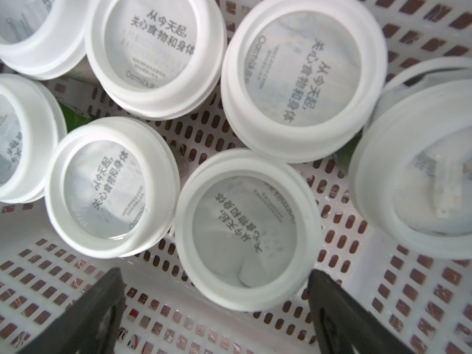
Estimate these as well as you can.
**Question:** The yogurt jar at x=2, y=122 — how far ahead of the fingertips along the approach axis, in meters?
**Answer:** approximately 0.06 m

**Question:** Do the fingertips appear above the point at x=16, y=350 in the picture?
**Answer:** yes

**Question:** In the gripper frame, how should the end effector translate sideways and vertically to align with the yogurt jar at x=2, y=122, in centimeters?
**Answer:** left: 13 cm and up: 5 cm

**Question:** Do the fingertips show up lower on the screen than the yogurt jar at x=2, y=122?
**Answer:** yes

